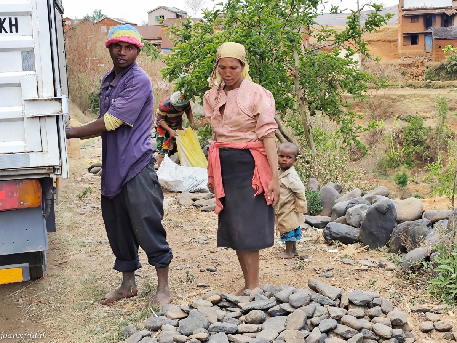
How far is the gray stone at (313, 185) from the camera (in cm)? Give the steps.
Edges: (313, 177), (313, 192)
Actual size ≈ 18.7 cm
Apparent size = 192 - 177 = 15 px
Focal length ≈ 460 px
Depth = focal length * actual size / apparent size = 460 * 18.7 / 15 = 573.5 cm
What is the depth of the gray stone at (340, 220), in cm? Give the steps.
Edges: (332, 221), (347, 221)
Actual size ≈ 14.7 cm
Apparent size = 347 - 332 = 15 px
Depth = focal length * actual size / apparent size = 460 * 14.7 / 15 = 450.8 cm
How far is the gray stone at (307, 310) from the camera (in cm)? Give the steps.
Edges: (297, 310), (315, 310)
Actual size ≈ 10.2 cm
Apparent size = 315 - 297 = 18 px
Depth = focal length * actual size / apparent size = 460 * 10.2 / 18 = 260.7 cm
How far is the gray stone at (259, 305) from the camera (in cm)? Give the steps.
Edges: (242, 306), (276, 303)
Actual size ≈ 20.3 cm
Apparent size = sqrt((276 - 242)^2 + (306 - 303)^2) = 34 px
Depth = focal length * actual size / apparent size = 460 * 20.3 / 34 = 274.6 cm
